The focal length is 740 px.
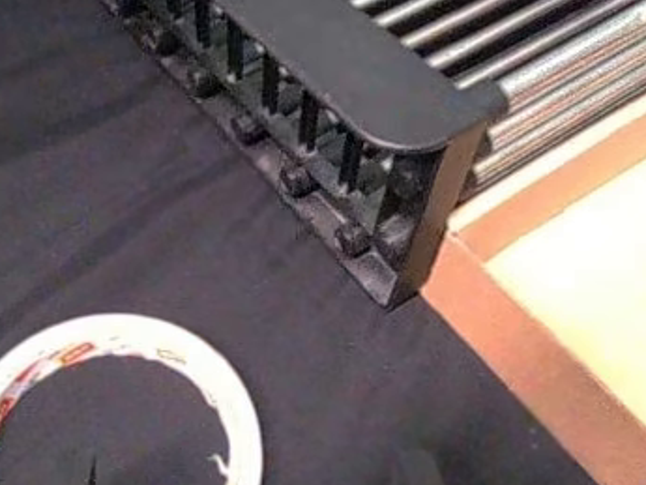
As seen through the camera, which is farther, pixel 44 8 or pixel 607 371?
pixel 44 8

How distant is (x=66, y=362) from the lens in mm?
231

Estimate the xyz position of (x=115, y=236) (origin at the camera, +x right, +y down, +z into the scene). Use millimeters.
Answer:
(-76, -2, 263)

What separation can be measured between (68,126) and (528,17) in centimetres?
20.0

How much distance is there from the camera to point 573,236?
0.276 m

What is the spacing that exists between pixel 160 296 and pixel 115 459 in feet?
0.192

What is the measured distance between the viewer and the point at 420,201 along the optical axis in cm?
21.9

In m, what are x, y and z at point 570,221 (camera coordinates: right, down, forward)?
(0.088, -0.007, 0.280)

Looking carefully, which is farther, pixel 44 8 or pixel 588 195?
pixel 44 8

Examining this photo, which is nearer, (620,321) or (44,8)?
(620,321)

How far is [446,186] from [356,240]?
2.21 inches

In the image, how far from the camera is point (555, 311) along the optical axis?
25.6 centimetres

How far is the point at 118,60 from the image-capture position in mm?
319

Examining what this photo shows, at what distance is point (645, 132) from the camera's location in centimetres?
27.6

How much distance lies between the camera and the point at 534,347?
0.221 meters

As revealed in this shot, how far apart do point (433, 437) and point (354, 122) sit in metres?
0.103

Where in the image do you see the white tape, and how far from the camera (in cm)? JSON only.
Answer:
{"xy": [107, 332], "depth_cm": 23.2}

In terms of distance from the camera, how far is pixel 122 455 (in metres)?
0.216
